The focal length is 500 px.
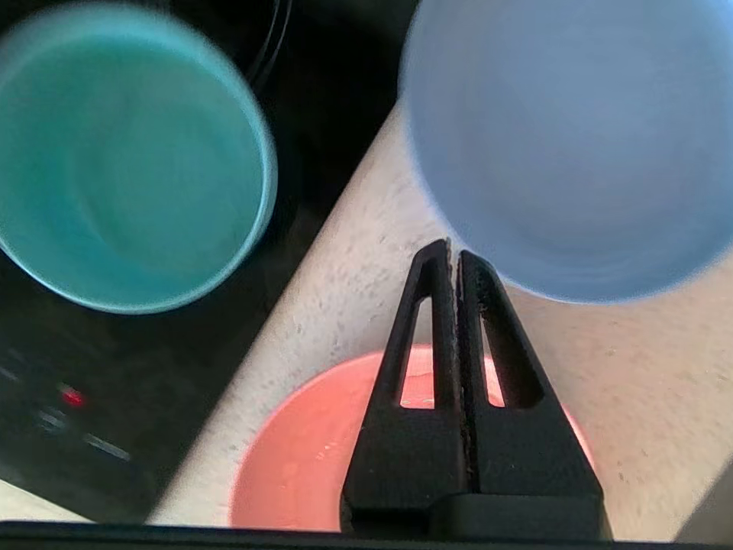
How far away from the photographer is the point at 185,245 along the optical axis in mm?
258

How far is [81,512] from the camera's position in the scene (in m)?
0.280

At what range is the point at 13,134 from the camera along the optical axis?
0.683ft

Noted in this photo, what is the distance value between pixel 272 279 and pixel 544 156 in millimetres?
165

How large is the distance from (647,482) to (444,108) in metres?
0.264

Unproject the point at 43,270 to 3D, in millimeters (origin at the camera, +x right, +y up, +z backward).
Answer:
(-131, 2, -209)

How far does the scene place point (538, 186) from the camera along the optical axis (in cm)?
27.3

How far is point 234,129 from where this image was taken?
0.813 feet

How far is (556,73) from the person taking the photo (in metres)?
0.265

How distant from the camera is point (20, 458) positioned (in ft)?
0.898

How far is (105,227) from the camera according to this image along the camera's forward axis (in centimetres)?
25.0

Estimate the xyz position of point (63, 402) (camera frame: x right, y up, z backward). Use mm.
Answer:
(-160, -68, -270)

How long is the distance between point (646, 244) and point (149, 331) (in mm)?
275

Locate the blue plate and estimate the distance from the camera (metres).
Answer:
(600, 144), 0.270 metres

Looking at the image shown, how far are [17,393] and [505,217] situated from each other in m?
0.277
